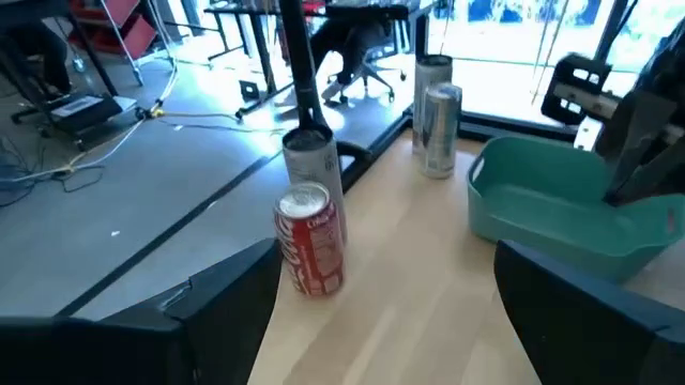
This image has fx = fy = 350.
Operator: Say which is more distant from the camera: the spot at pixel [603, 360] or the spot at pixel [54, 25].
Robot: The spot at pixel [54, 25].
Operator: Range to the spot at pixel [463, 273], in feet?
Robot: 1.3 feet.
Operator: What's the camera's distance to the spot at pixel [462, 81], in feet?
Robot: 9.3 feet.
